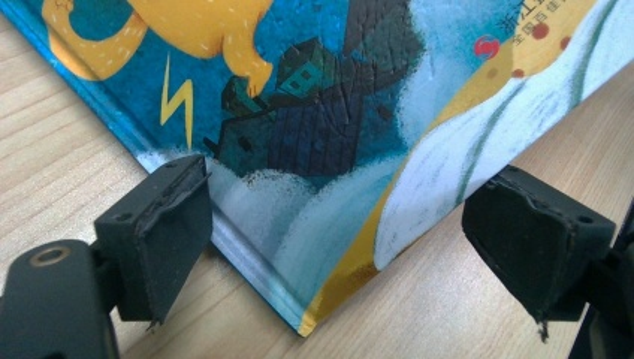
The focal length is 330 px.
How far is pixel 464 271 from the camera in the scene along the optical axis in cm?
12.7

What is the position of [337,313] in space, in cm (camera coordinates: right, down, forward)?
(0.7, 4.5, 11.0)

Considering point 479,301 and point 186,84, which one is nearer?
point 186,84

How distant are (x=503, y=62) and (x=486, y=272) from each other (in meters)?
0.09

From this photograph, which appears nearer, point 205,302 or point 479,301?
point 205,302

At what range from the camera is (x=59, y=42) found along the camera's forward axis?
4.04 inches

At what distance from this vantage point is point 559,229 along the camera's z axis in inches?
2.55

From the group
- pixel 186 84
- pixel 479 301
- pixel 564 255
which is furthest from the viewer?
pixel 479 301

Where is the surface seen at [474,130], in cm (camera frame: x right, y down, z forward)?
(3.9, -1.2, 8.0)

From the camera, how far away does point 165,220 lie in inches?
2.74

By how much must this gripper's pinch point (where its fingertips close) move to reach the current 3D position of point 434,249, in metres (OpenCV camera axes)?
(0.036, 0.025, 0.016)

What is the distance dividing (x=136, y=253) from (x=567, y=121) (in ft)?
0.70

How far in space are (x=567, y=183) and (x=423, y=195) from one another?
128 millimetres

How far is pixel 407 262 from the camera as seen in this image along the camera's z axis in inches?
4.82

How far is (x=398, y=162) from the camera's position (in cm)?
8.1

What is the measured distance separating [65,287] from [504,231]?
0.300 feet

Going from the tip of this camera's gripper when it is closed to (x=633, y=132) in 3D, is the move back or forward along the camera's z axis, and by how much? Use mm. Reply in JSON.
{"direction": "forward", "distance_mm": 78}

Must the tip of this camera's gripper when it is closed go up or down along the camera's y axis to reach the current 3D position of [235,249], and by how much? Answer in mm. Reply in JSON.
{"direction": "down", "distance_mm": 18}

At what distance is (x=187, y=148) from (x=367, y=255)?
2.37 inches

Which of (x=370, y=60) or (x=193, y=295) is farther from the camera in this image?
(x=193, y=295)

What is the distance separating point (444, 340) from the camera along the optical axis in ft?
0.38

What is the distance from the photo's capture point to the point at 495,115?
3.22 inches

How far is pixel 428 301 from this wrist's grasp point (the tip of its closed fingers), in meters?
0.05

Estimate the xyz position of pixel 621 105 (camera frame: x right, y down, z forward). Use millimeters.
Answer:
(185, -45, 196)

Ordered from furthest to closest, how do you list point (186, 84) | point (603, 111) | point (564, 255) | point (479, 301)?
point (603, 111) > point (479, 301) > point (186, 84) > point (564, 255)

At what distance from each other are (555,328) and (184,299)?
5.56 inches

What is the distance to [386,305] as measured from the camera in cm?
11.5
